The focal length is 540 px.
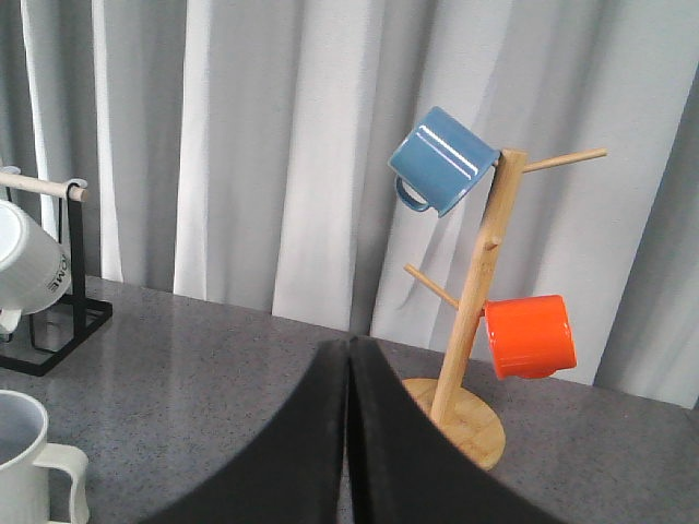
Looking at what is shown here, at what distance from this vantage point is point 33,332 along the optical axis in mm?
575

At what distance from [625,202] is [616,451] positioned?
0.851 ft

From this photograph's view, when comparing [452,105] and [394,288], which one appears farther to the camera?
[394,288]

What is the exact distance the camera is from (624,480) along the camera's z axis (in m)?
0.527

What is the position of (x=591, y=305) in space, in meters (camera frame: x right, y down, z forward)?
(0.281, 0.064, 0.619)

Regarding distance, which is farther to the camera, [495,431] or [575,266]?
[575,266]

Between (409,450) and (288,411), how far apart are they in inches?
0.80

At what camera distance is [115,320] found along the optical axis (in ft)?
2.114

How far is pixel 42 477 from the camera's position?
13.43 inches

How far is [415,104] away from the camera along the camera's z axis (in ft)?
1.969

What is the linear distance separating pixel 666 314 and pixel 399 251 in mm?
314

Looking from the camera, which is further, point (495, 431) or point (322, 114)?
point (322, 114)

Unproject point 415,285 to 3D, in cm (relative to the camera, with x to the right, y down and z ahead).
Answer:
(8.6, 4.4, 66.3)

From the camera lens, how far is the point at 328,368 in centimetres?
9.7

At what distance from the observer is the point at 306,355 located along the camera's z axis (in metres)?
0.640

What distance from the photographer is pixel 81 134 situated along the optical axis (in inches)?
26.81

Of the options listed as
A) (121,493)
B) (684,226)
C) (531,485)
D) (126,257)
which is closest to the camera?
(121,493)

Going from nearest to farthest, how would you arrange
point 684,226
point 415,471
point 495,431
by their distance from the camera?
point 415,471 → point 495,431 → point 684,226

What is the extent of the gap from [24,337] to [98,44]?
32.6 centimetres

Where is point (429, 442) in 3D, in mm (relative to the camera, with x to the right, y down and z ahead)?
(12, 27, 74)

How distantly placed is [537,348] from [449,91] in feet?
0.901

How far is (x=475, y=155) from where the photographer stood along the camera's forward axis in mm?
431

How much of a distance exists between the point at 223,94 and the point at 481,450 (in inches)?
18.05
